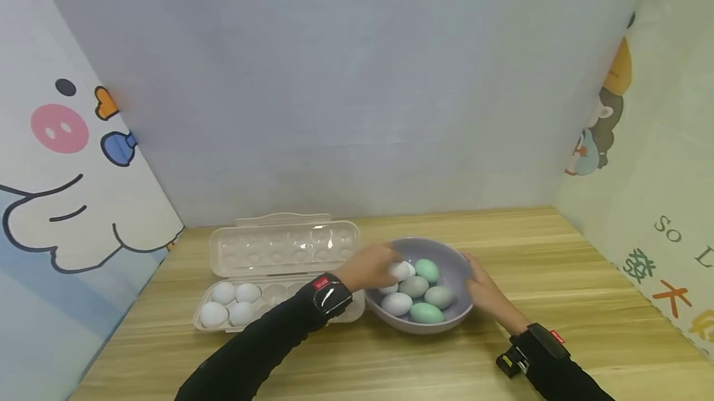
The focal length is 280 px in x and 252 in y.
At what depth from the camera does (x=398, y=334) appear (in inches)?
19.67

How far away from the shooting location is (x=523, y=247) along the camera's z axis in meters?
0.63

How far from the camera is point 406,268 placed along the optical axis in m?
0.52

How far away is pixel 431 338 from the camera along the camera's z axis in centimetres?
49.6

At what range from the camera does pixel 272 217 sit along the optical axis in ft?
1.91

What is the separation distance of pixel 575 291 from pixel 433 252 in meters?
0.28

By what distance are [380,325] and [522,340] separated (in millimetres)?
226

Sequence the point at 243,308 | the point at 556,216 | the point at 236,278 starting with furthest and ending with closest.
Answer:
the point at 556,216 → the point at 236,278 → the point at 243,308

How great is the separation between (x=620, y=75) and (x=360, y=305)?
2.326ft

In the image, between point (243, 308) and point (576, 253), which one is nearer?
point (243, 308)

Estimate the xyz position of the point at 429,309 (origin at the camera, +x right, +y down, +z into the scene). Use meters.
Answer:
(0.117, 0.209, 0.494)

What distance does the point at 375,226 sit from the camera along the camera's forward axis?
0.69 meters

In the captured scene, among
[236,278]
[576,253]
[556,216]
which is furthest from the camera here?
[556,216]

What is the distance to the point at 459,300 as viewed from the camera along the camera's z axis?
0.53 meters

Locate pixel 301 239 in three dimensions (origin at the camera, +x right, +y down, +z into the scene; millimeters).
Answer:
(-126, 86, 589)

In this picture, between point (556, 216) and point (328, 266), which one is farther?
point (556, 216)

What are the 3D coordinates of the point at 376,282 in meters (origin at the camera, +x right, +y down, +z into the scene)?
(0.024, 0.143, 0.453)

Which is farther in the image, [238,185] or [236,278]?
[238,185]

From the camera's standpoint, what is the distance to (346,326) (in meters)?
0.52

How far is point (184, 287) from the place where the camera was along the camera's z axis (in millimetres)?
592

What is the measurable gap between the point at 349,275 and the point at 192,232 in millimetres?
521

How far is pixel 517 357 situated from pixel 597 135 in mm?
549

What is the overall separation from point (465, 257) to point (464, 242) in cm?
9.6
